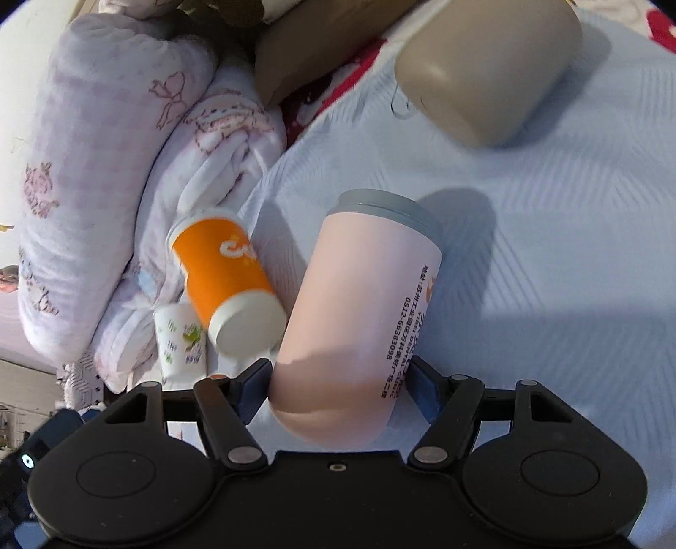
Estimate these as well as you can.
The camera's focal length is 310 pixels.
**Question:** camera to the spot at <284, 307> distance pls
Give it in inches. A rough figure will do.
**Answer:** Somewhere near 10 inches.

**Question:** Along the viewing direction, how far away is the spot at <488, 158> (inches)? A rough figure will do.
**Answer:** Somewhere near 6 inches.

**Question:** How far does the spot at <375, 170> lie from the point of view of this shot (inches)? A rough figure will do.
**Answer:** 8 inches.

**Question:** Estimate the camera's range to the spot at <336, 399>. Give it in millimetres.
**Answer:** It's 114 millimetres away.

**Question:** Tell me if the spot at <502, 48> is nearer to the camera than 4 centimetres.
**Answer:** no

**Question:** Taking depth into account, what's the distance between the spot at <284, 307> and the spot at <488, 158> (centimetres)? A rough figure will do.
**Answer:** ~18 centimetres

